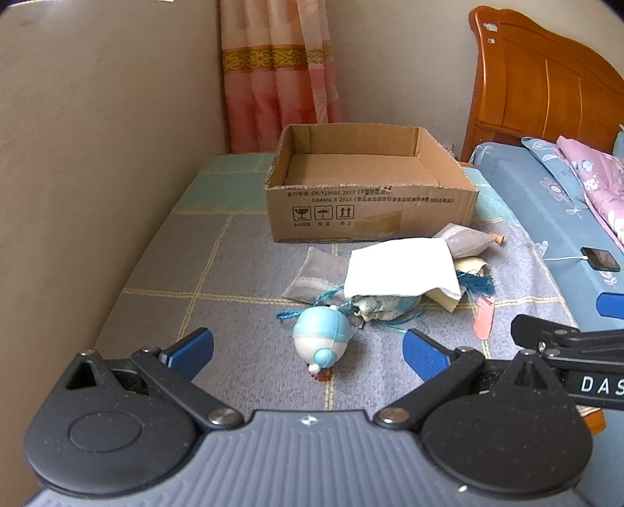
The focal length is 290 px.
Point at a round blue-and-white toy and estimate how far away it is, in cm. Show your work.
Position in the image: (321, 333)
Endpoints: (308, 308), (335, 362)
Span in the image = √((335 − 308)² + (362 − 308)²) = 60 px
Real span ≈ 4.9 cm
Distance from the camera = focal length × real span ÷ span in the image = 290 × 4.9 ÷ 60 = 23.7 cm
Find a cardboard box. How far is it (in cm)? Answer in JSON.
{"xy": [347, 196], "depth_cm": 30.9}
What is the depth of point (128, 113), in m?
0.31
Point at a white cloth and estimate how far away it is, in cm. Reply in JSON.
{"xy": [412, 266], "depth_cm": 25.8}
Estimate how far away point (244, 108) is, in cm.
71.5
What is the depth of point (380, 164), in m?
0.48
